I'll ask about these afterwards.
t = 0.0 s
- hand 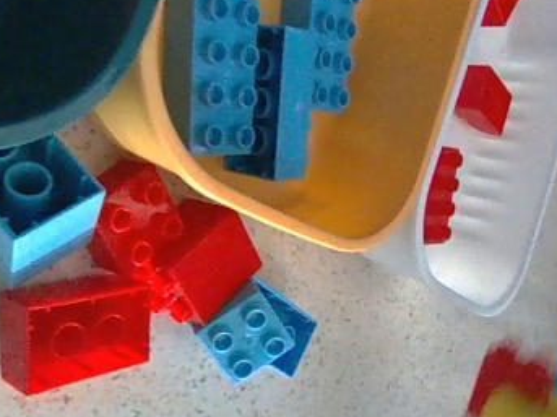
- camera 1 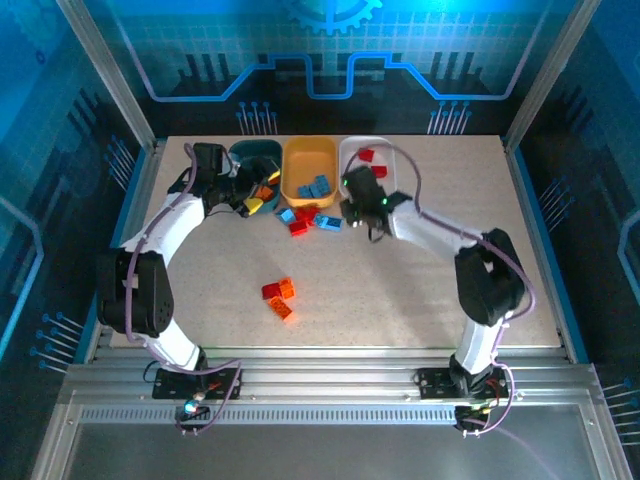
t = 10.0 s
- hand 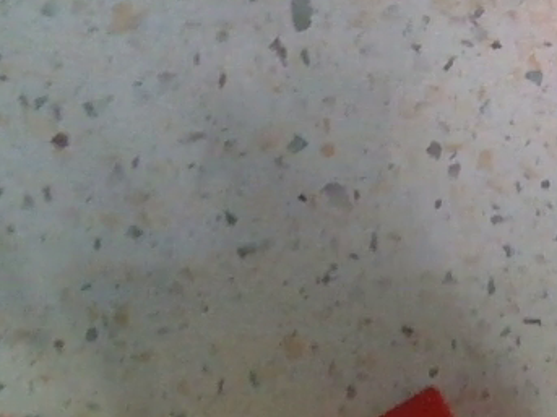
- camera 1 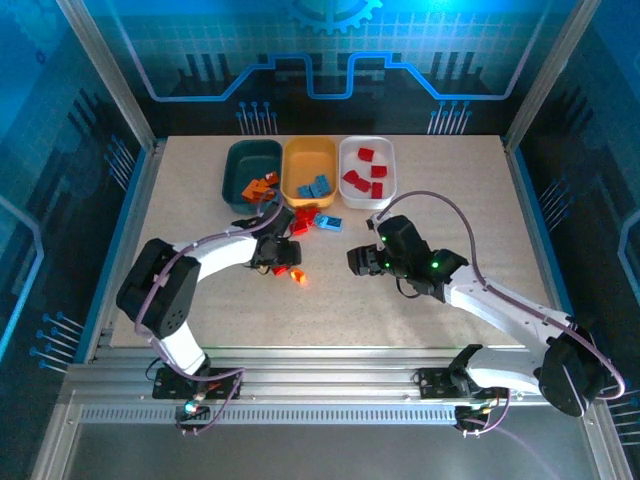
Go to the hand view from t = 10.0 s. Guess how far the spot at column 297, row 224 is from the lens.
Along the camera's viewing axis, the spot at column 297, row 224 is 10.1 cm out.
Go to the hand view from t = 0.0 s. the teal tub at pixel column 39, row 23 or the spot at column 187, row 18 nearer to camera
Between the teal tub at pixel column 39, row 23 and the spot at column 187, row 18, the one closer to the camera is the teal tub at pixel column 39, row 23.
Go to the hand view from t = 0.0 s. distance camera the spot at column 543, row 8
From where the picture was taken, the spot at column 543, row 8 is about 43.4 cm away.
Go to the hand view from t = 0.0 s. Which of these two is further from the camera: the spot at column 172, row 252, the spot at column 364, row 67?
Given the spot at column 172, row 252 and the spot at column 364, row 67, the farther one from the lens is the spot at column 364, row 67.
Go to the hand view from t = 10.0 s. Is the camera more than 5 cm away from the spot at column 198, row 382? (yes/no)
Yes.
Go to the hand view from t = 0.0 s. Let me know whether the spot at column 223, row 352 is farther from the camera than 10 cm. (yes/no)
Yes.
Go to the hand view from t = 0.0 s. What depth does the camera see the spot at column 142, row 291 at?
The distance between the lens and the spot at column 142, row 291 is 24.5 cm.
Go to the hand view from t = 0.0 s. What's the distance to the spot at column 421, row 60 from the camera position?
Measured from the camera, the spot at column 421, row 60 is 30.9 cm away.
